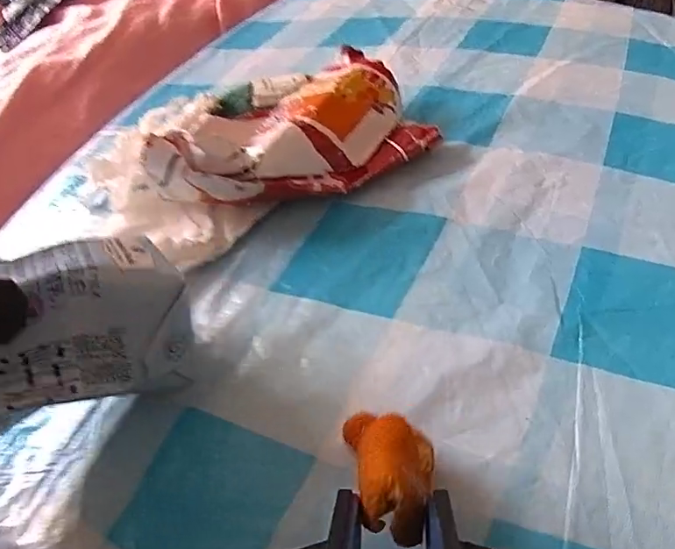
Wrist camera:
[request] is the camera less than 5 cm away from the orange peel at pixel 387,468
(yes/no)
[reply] No.
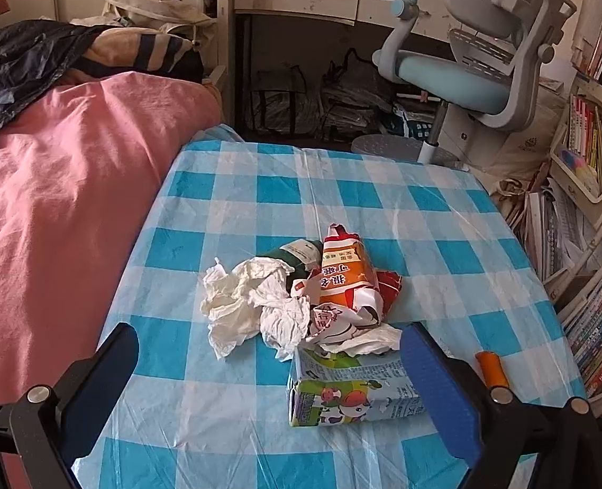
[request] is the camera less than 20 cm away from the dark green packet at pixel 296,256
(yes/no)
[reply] No.
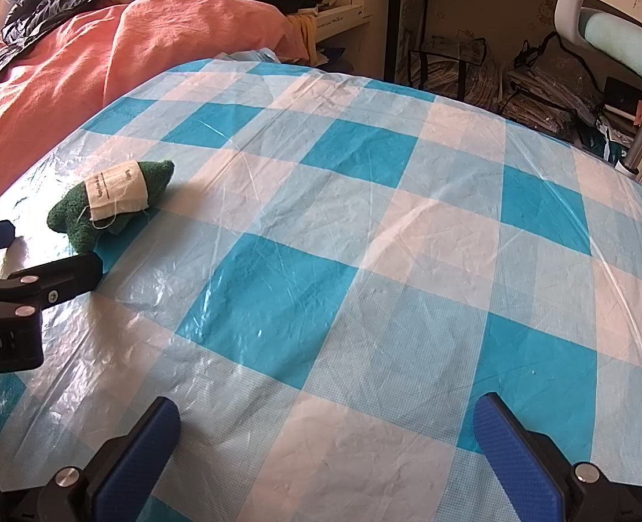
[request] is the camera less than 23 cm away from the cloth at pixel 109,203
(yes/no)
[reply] Yes.
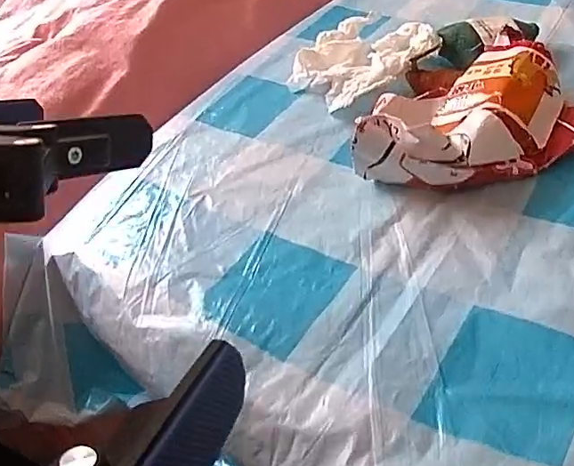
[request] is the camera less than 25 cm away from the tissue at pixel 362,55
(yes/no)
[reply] No.
